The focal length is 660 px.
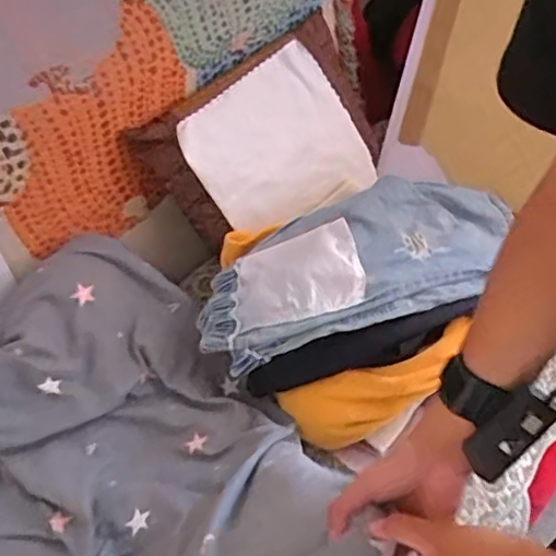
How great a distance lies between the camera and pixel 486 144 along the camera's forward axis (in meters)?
1.134

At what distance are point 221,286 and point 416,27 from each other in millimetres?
583

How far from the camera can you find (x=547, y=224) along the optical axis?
0.432m

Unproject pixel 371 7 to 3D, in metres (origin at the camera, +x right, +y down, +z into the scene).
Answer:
(0.190, -0.546, 1.317)

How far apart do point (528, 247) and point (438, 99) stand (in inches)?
30.34

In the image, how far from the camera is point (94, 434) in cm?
90.9

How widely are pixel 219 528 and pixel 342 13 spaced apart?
91.0 cm

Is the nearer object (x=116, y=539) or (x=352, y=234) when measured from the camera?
(x=116, y=539)

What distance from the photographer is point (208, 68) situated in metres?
1.049

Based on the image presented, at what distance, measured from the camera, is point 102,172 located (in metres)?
1.016

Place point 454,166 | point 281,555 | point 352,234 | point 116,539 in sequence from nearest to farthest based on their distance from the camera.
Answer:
1. point 281,555
2. point 116,539
3. point 352,234
4. point 454,166

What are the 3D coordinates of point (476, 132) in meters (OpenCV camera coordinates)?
(0.352, -0.257, 1.141)

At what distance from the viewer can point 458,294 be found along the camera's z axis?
2.841ft

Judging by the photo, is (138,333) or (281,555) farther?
(138,333)

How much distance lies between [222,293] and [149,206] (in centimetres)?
23.8

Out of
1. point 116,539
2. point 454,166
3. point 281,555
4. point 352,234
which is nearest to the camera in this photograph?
point 281,555

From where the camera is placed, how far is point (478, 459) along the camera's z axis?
17.72 inches

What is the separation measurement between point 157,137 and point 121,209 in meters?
0.142

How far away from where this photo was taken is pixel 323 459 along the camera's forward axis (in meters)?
0.924

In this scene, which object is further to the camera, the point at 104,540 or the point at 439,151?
the point at 439,151

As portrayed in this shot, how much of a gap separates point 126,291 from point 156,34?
36.9 centimetres

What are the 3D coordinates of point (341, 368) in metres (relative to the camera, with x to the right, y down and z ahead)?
(0.084, 0.119, 0.869)

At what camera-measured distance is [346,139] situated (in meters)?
1.114
